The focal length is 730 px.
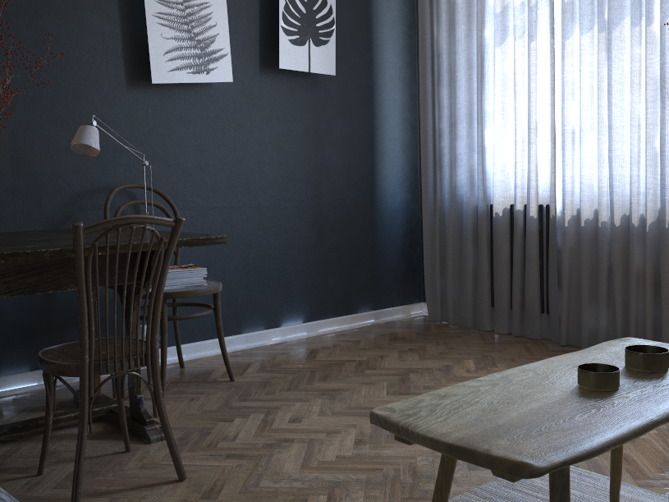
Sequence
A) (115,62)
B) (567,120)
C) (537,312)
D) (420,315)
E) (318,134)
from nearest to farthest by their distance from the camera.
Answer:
(115,62), (567,120), (537,312), (318,134), (420,315)

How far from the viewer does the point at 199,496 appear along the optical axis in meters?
2.09

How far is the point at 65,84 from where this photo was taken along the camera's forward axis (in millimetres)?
3302

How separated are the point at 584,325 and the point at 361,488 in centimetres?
205

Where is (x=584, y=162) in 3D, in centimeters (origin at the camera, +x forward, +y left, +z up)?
(371, -125, 45)

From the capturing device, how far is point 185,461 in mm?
2365

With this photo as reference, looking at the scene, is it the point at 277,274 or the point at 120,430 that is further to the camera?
the point at 277,274

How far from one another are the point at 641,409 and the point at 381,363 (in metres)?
2.55

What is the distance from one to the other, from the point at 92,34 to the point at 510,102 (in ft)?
7.39

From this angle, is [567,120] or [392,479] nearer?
[392,479]

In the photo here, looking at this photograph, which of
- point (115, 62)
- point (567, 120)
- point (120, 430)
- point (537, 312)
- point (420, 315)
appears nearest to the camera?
point (120, 430)

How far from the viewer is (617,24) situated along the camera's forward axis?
353 cm

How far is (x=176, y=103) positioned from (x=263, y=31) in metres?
0.70

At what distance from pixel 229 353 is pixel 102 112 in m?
1.40

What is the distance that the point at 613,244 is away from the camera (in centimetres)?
362

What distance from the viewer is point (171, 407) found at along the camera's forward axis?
116 inches

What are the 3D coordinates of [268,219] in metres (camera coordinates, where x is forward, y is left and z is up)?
(4.08, 0.37, 0.18)

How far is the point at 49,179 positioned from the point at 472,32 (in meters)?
2.50

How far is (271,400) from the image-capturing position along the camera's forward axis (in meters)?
3.02

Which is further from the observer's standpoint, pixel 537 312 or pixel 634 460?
pixel 537 312

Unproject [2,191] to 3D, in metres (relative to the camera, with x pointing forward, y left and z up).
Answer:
(3.15, 1.47, 0.26)

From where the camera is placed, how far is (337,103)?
4368mm

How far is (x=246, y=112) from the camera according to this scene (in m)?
3.95
